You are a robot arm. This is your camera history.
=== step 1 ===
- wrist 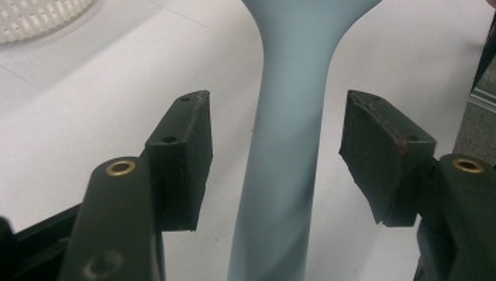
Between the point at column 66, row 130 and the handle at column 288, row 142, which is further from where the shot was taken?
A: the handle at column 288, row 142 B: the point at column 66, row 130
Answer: B
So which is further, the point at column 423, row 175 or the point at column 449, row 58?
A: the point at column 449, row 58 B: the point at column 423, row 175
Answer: A
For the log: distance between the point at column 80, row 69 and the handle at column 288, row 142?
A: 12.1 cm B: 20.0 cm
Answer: B
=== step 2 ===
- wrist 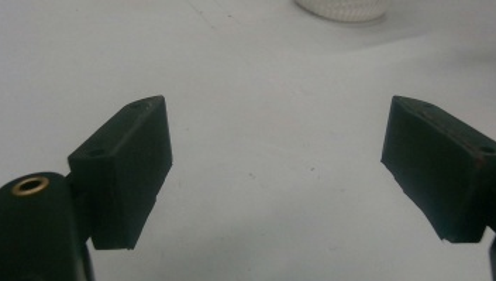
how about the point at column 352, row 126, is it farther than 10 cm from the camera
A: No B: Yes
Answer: B
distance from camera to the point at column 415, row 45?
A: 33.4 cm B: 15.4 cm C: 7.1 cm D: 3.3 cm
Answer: A
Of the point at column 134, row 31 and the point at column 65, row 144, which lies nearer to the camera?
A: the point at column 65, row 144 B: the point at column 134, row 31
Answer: A
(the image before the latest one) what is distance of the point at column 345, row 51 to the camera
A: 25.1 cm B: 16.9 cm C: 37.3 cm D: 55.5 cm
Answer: A
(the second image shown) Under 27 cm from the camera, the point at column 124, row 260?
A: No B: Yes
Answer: B
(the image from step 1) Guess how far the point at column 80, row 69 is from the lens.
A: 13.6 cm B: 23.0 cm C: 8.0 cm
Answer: B
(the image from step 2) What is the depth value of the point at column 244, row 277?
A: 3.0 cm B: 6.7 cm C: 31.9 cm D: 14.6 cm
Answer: D
